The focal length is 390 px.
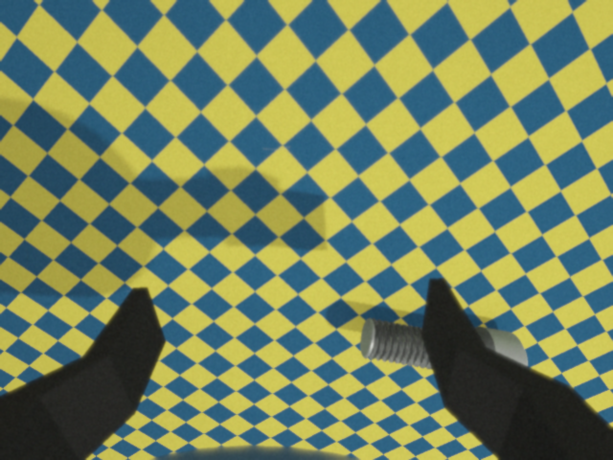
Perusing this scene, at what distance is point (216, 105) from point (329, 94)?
36mm

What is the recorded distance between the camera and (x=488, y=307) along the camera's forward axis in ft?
0.523

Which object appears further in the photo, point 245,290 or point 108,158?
point 245,290

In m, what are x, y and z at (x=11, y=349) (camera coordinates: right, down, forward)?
(-0.135, 0.054, 0.177)

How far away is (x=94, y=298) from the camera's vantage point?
161 mm

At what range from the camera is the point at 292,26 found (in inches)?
4.37

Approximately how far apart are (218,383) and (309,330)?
56 millimetres

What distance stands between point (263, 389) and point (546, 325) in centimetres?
13.0

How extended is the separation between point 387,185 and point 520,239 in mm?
56

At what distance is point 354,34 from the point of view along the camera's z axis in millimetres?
112

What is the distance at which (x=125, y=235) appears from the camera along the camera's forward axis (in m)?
0.146

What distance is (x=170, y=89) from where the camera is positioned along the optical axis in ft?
0.394

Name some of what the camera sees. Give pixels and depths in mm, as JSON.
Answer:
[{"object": "bolt", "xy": [412, 346], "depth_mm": 147}]

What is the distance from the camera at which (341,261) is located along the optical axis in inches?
5.90

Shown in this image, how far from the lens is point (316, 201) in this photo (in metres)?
0.138

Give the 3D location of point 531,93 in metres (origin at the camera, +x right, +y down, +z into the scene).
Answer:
(0.069, -0.042, 0.119)

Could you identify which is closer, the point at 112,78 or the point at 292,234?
the point at 112,78

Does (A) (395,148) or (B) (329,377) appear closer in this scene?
(A) (395,148)
